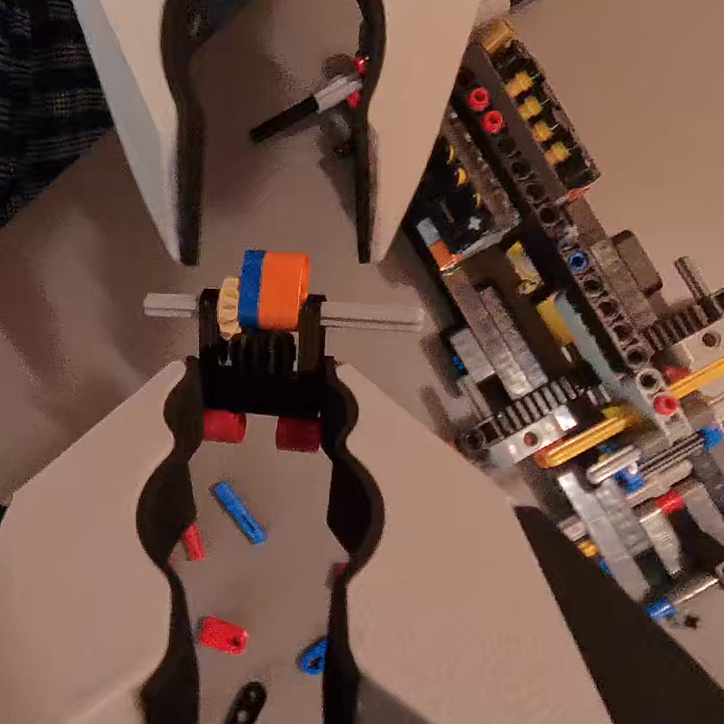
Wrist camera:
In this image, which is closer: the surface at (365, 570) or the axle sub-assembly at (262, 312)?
surface at (365, 570)
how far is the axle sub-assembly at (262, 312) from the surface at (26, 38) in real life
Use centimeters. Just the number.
18
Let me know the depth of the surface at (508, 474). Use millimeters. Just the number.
240
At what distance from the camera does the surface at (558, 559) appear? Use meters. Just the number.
0.09
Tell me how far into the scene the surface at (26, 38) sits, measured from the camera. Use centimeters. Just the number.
24
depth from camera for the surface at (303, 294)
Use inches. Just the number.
5
